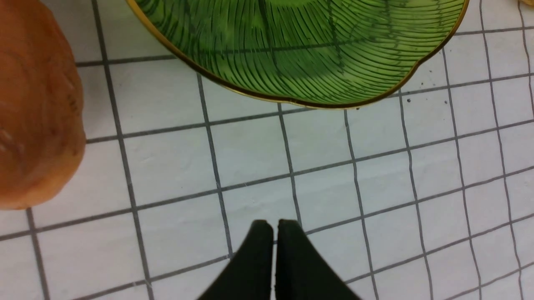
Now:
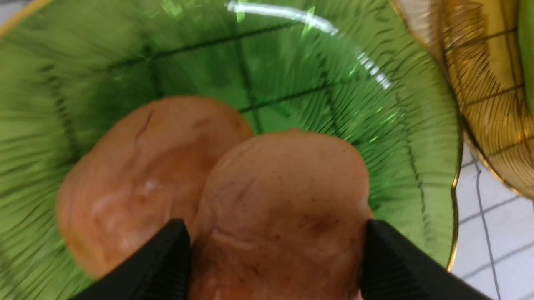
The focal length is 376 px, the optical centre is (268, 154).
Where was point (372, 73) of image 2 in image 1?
out of view
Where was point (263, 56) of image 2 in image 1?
out of view
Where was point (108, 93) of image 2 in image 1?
out of view
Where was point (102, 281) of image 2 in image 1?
on the gripper
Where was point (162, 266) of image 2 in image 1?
on the gripper
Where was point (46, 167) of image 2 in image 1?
out of view
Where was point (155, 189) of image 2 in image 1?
out of view
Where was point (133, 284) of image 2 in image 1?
on the gripper
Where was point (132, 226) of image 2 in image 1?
out of view
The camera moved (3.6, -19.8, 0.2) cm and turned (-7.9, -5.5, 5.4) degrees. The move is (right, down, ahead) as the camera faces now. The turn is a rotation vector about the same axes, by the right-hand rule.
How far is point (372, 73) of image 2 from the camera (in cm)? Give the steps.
Same point in image 1: out of view, so can't triangulate
Estimated depth ~ 22.5 cm
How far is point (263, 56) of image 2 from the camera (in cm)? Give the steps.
Same point in image 1: out of view, so can't triangulate
Estimated depth ~ 21.3 cm
